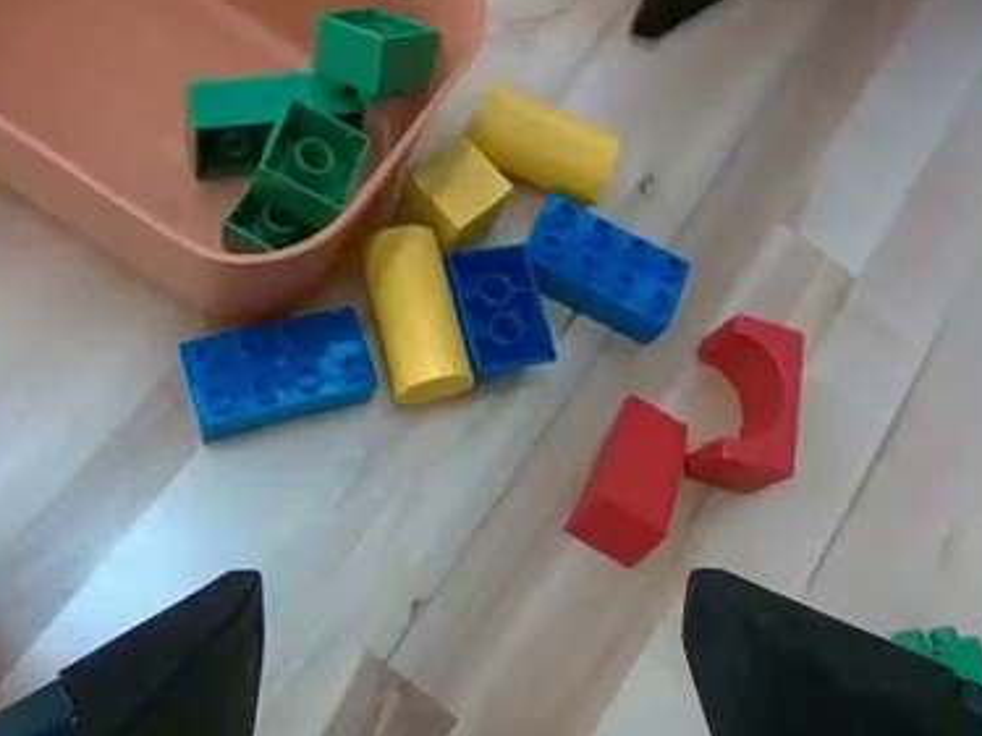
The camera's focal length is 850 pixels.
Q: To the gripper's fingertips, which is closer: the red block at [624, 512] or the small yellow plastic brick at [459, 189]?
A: The red block
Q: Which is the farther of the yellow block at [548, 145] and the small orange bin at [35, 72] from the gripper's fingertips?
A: The small orange bin
